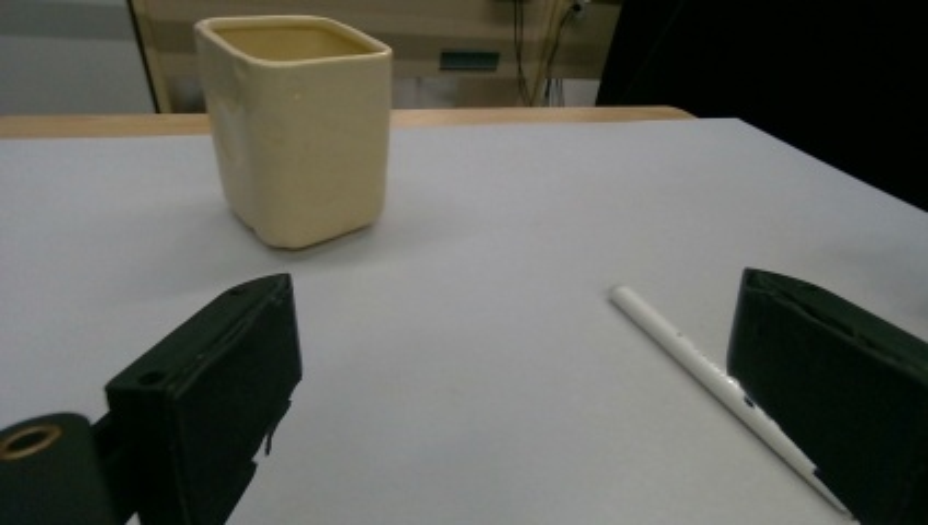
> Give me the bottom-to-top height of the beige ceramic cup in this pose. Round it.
11 cm.
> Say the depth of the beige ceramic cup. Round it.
23 cm.
